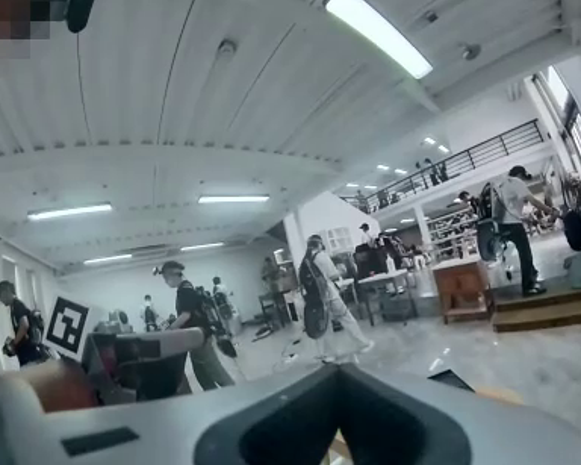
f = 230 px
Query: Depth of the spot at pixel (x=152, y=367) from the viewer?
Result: 0.22 metres.
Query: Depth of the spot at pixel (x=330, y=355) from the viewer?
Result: 2.58 metres.
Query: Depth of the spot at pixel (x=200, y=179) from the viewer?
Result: 3.49 metres.
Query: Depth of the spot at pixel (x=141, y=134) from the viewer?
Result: 2.22 metres.
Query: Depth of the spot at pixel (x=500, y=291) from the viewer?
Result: 1.99 metres.
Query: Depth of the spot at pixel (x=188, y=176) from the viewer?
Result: 3.31 metres.
